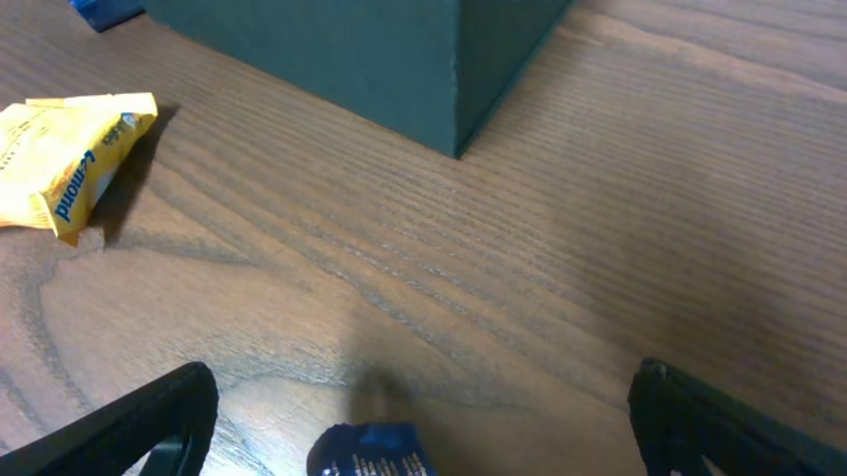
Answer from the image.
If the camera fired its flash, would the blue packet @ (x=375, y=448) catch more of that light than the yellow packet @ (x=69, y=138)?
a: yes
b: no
a: yes
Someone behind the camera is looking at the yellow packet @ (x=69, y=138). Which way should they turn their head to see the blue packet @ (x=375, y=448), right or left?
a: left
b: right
b: right
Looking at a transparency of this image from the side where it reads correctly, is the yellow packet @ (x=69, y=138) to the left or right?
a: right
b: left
b: left
